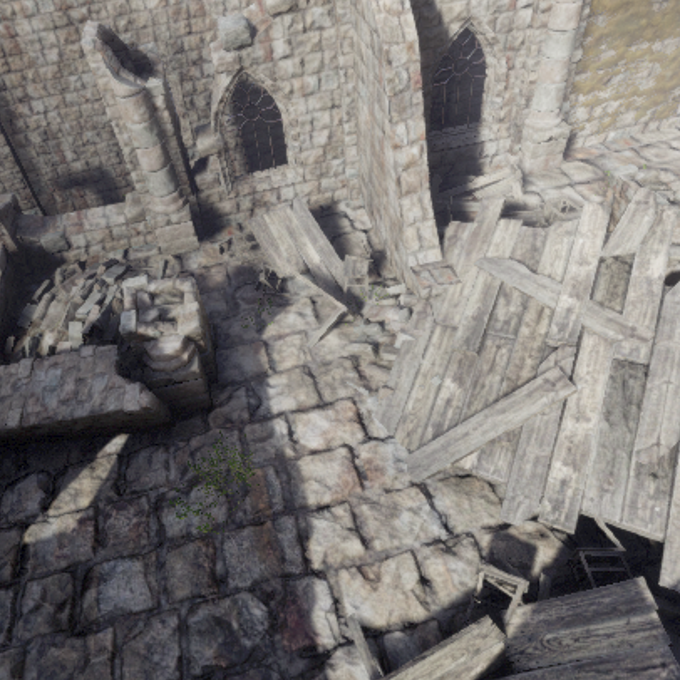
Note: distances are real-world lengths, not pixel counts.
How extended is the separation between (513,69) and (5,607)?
15.2 meters

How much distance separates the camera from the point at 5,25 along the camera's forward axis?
1206 cm

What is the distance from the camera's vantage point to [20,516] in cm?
930

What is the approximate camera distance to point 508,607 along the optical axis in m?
8.30

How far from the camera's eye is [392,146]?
33.8ft

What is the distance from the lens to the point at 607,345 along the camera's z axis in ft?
30.9

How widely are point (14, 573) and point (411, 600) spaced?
629 centimetres

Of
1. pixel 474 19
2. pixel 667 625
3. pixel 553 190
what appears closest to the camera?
pixel 667 625

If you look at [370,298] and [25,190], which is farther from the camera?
[25,190]

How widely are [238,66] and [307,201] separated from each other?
4223 mm

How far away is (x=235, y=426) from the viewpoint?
33.6 ft

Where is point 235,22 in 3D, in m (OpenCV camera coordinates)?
(-2.27, -6.89, 10.64)

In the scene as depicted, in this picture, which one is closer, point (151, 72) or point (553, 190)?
point (151, 72)

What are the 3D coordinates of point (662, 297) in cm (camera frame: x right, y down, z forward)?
(524, -80, 949)

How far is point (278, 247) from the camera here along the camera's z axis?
1269 centimetres

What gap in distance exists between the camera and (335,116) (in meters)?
12.7

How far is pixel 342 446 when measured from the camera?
992 centimetres

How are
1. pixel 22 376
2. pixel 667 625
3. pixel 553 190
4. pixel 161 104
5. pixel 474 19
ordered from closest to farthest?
pixel 667 625
pixel 22 376
pixel 161 104
pixel 474 19
pixel 553 190

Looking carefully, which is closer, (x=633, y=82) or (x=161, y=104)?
(x=161, y=104)

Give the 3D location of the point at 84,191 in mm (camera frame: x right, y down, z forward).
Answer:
(-8253, -4797, 15976)

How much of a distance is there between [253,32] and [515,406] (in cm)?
919

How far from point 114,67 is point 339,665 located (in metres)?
11.3

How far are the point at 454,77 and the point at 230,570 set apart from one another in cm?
1568
